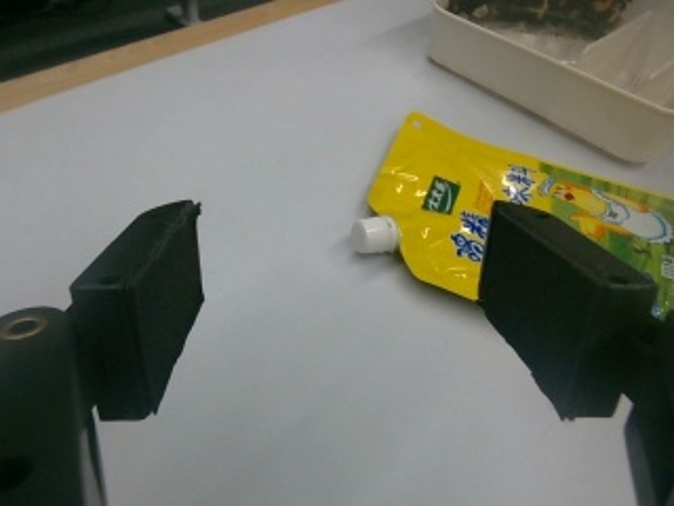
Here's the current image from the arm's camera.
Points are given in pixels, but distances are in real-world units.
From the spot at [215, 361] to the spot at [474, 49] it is 329 mm.
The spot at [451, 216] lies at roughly 287 mm from the camera.
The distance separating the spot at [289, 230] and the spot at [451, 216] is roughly 101 mm.
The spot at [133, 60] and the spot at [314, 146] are 198 mm apart.
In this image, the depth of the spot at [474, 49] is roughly 387 mm.
